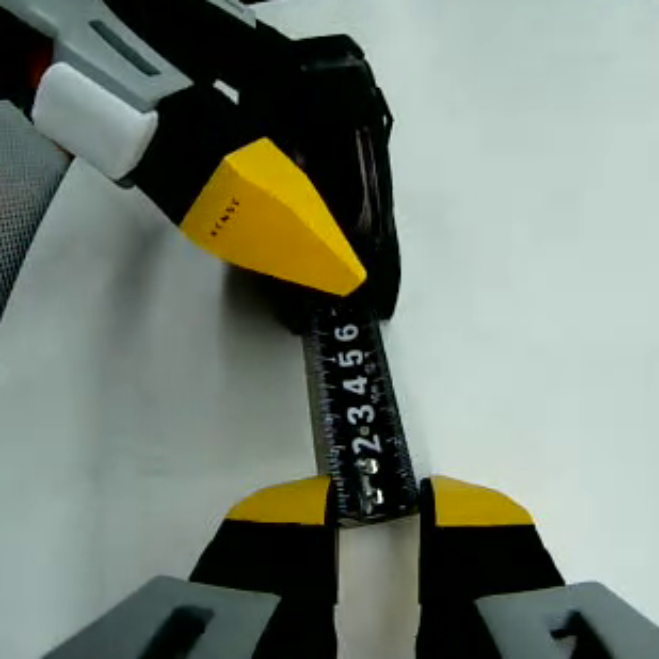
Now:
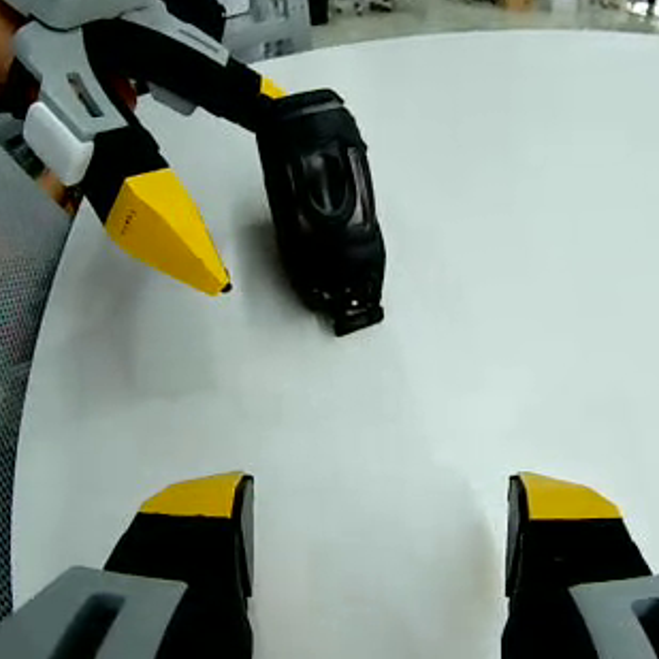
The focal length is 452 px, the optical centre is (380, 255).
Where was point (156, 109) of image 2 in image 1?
hidden
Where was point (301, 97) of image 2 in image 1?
[309, 46]
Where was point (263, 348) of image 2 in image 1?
[232, 367]
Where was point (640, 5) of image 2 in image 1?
out of view
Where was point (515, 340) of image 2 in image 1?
[548, 407]
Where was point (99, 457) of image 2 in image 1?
[43, 464]
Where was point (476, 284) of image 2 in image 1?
[514, 318]
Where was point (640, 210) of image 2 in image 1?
out of view
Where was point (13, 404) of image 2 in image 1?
out of view
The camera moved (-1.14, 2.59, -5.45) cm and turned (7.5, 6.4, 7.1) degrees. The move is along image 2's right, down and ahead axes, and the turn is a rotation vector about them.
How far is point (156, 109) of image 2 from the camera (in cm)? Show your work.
In image 1: hidden, so can't triangulate
Estimated depth ≈ 44.6 cm
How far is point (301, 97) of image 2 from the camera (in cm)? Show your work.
In image 1: (309, 46)
Lens distortion: too large to triangulate
Estimated depth ≈ 20.3 cm
